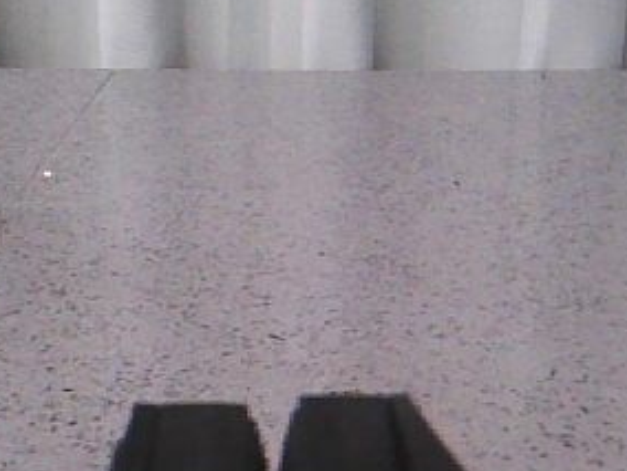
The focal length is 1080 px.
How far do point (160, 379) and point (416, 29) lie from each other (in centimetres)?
43.9

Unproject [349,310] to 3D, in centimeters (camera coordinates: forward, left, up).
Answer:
(40.7, -1.3, -2.8)

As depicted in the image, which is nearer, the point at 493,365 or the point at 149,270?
the point at 493,365

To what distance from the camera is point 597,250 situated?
1.514 ft

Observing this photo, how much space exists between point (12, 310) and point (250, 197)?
5.60 inches

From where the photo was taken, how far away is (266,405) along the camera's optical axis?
0.346m

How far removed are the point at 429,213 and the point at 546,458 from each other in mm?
183

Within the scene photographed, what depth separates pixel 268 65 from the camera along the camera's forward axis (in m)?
0.742

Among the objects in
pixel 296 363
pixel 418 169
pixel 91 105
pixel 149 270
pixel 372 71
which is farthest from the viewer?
pixel 372 71

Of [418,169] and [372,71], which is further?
[372,71]

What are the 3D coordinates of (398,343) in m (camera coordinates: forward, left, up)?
(0.384, -0.029, -0.038)

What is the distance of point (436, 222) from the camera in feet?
1.594

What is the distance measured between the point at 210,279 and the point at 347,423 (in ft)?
1.071

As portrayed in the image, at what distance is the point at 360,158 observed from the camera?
0.559 metres

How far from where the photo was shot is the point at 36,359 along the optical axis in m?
0.366

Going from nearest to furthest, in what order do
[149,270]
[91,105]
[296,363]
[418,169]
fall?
[296,363], [149,270], [418,169], [91,105]

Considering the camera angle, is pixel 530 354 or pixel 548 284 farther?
pixel 548 284

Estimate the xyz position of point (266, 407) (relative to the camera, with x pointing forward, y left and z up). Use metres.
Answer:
(0.345, 0.015, -0.054)

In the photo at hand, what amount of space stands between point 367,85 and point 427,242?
0.242 m

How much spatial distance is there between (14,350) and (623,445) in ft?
0.654

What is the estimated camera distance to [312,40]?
2.362 ft

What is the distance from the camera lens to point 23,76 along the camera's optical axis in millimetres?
694

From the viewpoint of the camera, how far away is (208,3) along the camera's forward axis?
0.734m
